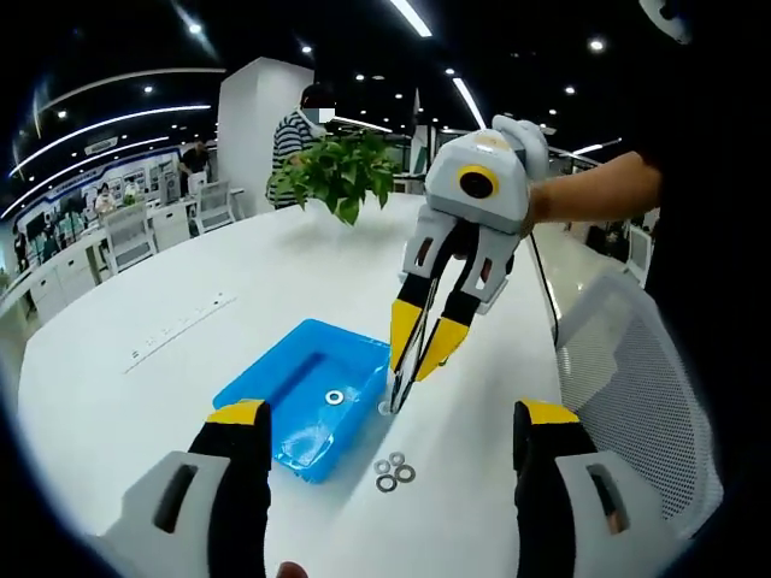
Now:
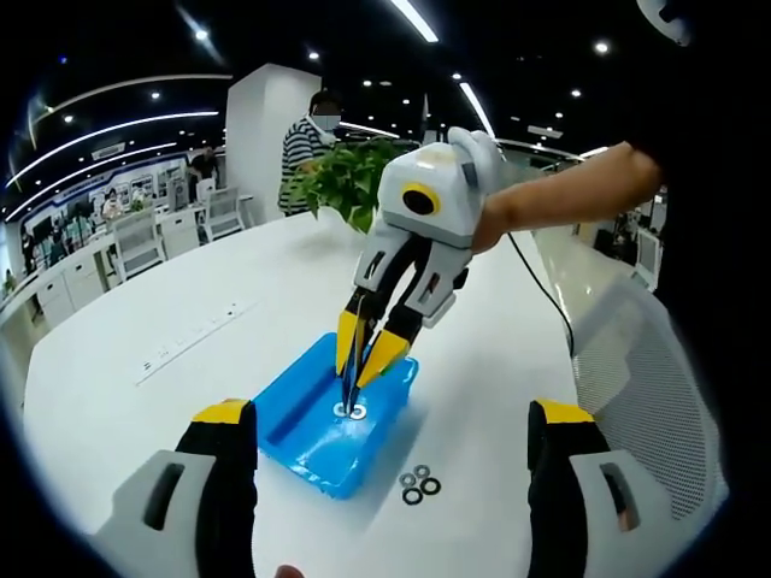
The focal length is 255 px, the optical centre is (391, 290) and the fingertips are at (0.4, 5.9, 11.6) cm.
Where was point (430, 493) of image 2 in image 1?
[405, 480]
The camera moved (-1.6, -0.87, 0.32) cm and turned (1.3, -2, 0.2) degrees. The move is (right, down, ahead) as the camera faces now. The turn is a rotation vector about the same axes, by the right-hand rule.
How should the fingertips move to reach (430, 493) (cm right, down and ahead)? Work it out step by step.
Match in image 1: (405, 480)
Lens distortion: too large to triangulate
Estimated depth ≈ 17.7 cm
Right of the camera ≈ 3.6 cm
Down from the camera ≈ 18.5 cm
From the fingertips = (right, down, depth) - fingertips = (3.6, 18.5, 17.7) - (0.4, 5.9, 11.6) = (3.2, 12.6, 6.1) cm
Would closing now pinch that exact spot? no
